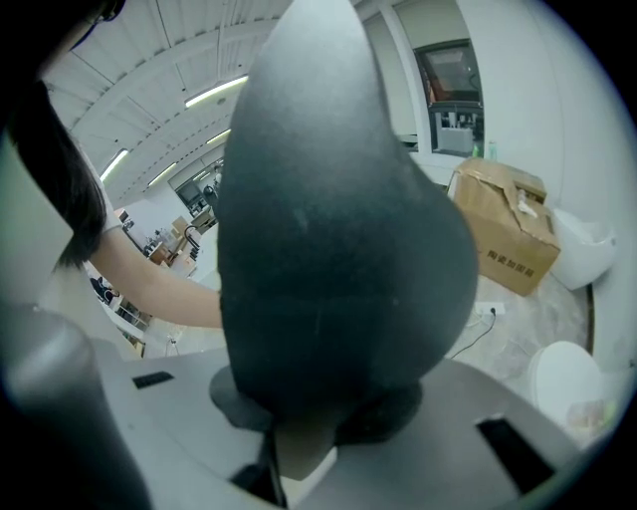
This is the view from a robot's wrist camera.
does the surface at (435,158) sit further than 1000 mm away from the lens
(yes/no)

yes

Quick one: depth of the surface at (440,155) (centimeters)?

The depth of the surface at (440,155) is 143.4 cm.

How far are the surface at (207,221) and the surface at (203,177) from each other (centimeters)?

As the crow flies, the surface at (207,221) to the surface at (203,177) is 266.2 cm.

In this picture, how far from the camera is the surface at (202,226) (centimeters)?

The range from the camera to the surface at (202,226) is 274.3 cm.

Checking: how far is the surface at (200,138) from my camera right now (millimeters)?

The surface at (200,138) lies at roughly 3161 mm from the camera.

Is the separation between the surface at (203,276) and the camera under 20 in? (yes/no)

no

